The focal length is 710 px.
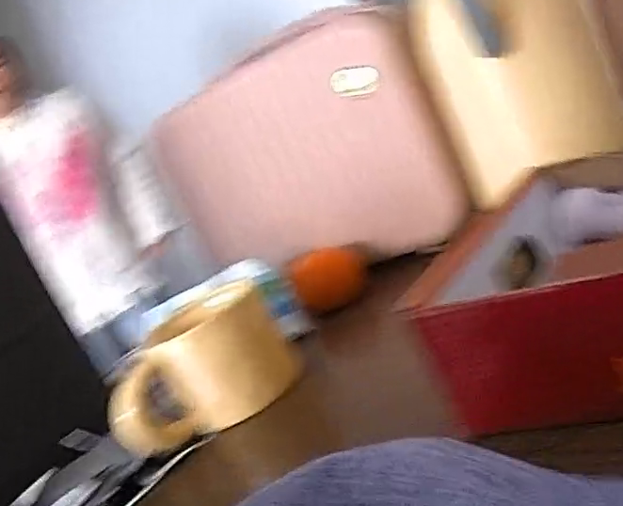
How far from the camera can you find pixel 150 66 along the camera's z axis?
341.5cm

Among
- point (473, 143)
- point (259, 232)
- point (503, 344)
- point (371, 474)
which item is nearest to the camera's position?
point (371, 474)

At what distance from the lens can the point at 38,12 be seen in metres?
3.65

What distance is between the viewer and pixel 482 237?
1.252 feet

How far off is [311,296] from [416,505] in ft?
1.43

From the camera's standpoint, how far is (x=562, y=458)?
0.890 ft

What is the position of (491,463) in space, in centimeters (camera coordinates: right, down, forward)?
(5.2, 6.1, 19.3)

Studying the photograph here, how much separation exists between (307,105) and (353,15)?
0.302 feet

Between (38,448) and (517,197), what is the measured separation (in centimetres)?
42.6

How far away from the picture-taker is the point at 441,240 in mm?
628

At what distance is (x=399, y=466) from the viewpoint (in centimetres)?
19.4

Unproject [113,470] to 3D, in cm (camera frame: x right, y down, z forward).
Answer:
(-14.5, 14.5, 46.8)

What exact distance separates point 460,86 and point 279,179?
8.41 inches

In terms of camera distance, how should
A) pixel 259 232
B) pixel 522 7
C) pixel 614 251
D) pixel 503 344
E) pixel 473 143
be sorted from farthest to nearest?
pixel 259 232 → pixel 473 143 → pixel 522 7 → pixel 614 251 → pixel 503 344

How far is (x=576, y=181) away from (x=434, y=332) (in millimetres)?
226

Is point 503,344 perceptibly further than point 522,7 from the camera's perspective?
No

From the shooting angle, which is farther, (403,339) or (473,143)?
(473,143)

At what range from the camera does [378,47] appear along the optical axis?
0.58 metres

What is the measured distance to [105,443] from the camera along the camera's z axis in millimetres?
490

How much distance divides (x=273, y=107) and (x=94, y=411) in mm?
313

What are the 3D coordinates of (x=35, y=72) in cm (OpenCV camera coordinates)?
(-164.3, -111.7, 382.8)

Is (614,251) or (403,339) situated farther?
(403,339)

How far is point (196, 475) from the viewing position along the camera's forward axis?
1.457ft
